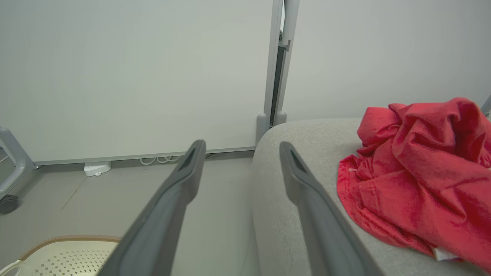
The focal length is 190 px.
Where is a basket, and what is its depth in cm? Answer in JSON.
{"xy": [69, 255], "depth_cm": 41.9}
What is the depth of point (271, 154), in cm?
39.9
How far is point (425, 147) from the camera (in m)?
0.201
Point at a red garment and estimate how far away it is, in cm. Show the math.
Position in the image: (415, 183)
Edge pixels: (414, 104), (414, 248)
Size in pixels = 248 − 104 = 144 px
Physical size ≈ 16.5 cm
Depth = focal length × physical size / size in pixels = 190 × 16.5 / 144 = 21.8 cm
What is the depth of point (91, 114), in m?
0.635
